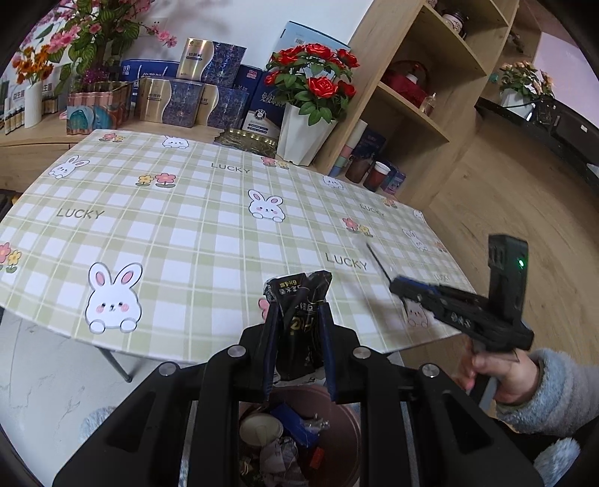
The actual distance between the point at <144, 275> and the point at <160, 272> is close to 2.0 centimetres.
The point at <440, 112> has a depth from the camera of 71.6 centimetres.
The point at <477, 300> lies at roughly 20.5 centimetres from the camera.
The point at <144, 275> has a depth from the camera of 22.9 centimetres.
In camera coordinates, the point at <240, 313> has a depth of 25.5 centimetres.
Measured point to point, the point at <440, 112> and the point at <260, 62> are 78.0 centimetres apart.
The scene depth at the point at <120, 238> is 24.4 centimetres.
